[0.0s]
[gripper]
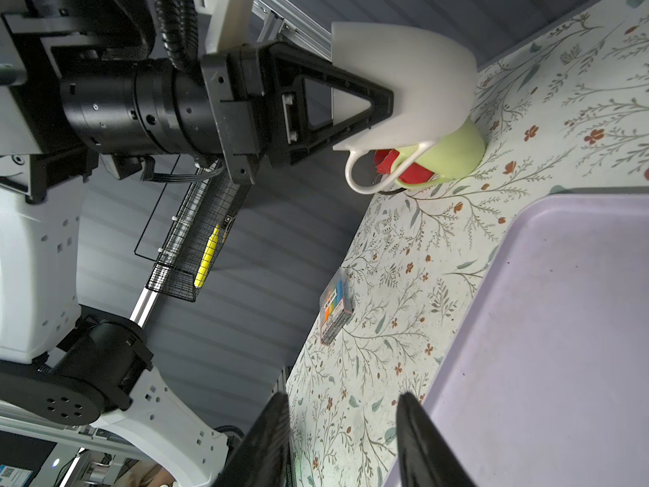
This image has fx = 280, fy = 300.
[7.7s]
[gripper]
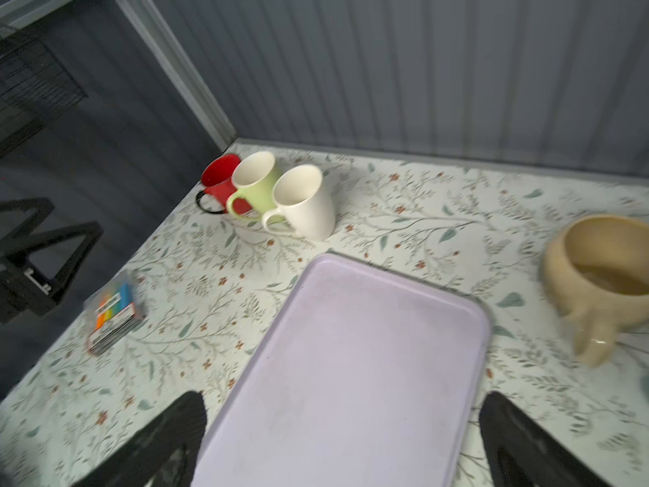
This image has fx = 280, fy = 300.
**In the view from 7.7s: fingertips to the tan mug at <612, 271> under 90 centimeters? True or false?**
true

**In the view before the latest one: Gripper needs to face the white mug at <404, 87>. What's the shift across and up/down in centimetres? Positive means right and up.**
4.4, 9.1

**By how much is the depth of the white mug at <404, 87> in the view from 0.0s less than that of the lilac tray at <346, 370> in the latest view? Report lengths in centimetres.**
16.3

